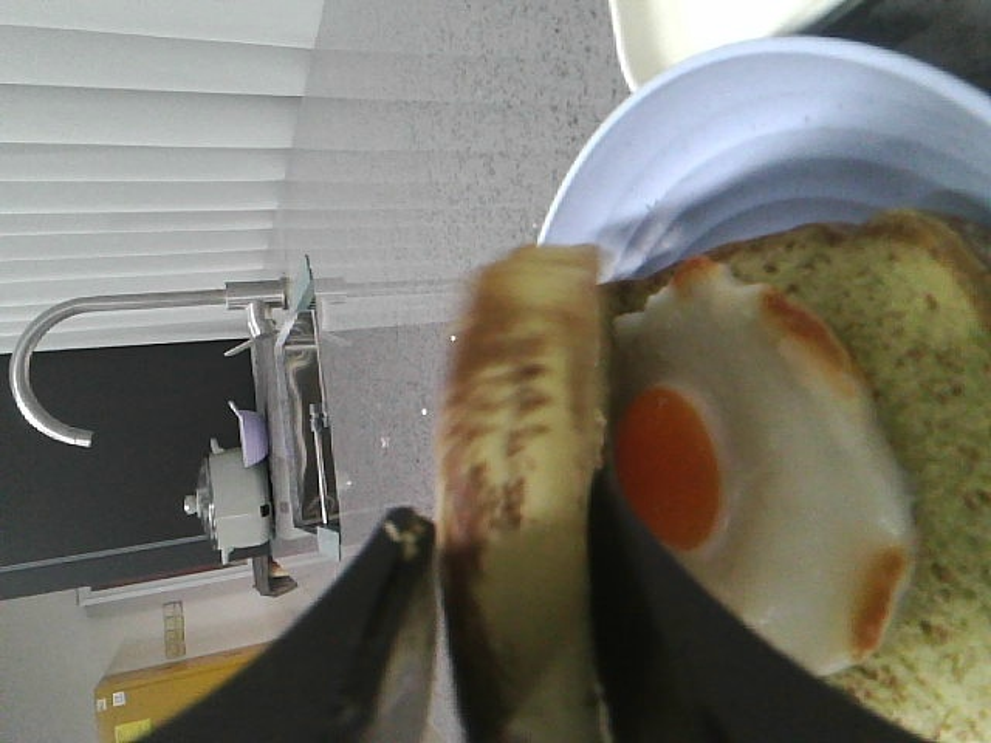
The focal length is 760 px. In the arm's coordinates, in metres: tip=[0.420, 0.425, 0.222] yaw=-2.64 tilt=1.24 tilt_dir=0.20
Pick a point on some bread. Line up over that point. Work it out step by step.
Bread: pixel (521, 451)
Spot straight below the gripper: (823, 518)
Offset right in the picture: about 0.009 m, ignoring height (the point only appears left of the landing spot because of the viewpoint)
Offset up in the picture: about 0.019 m
Picture right, in the arm's axes = (cos(yaw), sin(yaw)) = (cos(-2.64), sin(-2.64)) = (-0.877, -0.481)
Picture up, in the arm's axes = (-sin(yaw), cos(yaw)) = (0.481, -0.877)
Move = offset right * picture right + offset up * picture up = 0.009 * (-0.877, -0.481) + 0.019 * (0.481, -0.877) = (0.001, -0.021) m
New position = tip + move = (0.420, 0.425) + (0.001, -0.021) = (0.421, 0.404) m
Distance to move = sqrt(0.001^2 + (-0.021)^2) = 0.021 m
Lined up already (within 0.02 m)? 0.021 >= 0.02, so no
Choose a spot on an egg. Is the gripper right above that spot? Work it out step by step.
Egg: pixel (742, 463)
Spot straight below the gripper: (823, 518)
Offset right in the picture: about -0.021 m
Offset up in the picture: about 0.006 m
Picture right, in the arm's axes = (cos(yaw), sin(yaw)) = (cos(-2.64), sin(-2.64)) = (-0.877, -0.481)
Picture up, in the arm's axes = (-sin(yaw), cos(yaw)) = (0.481, -0.877)
Move = offset right * picture right + offset up * picture up = -0.021 * (-0.877, -0.481) + 0.006 * (0.481, -0.877) = (0.021, 0.005) m
New position = tip + move = (0.420, 0.425) + (0.021, 0.005) = (0.441, 0.430) m
Distance to move = sqrt(0.021^2 + 0.005^2) = 0.022 m
Lined up (within 0.02 m)? 0.022 >= 0.02, so no
